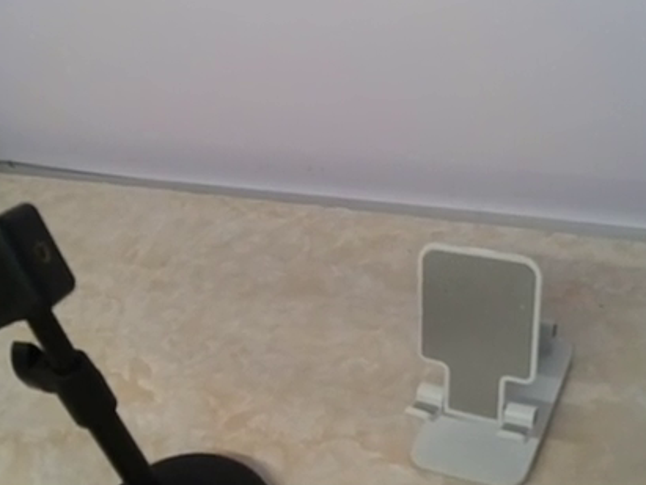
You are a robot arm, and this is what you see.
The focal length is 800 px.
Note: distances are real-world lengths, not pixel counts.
spatial distance pixel (552,189) to pixel (422,413)	233 mm
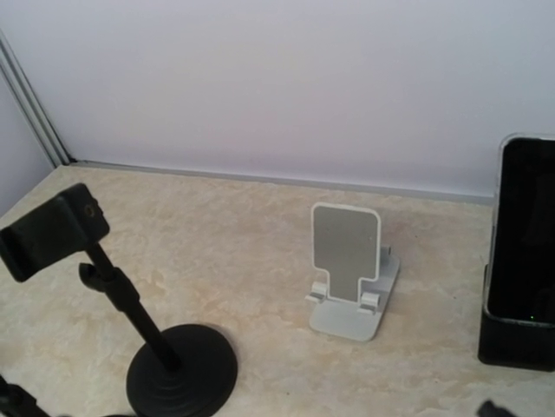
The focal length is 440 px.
spatial distance pixel (187,45) to pixel (466,325)	486 mm
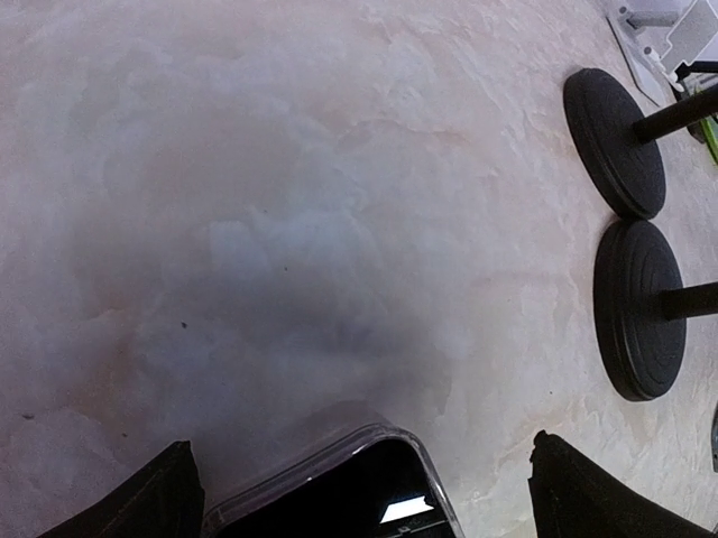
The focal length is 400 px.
spatial distance pixel (521,167) to pixel (236,22)	141 mm
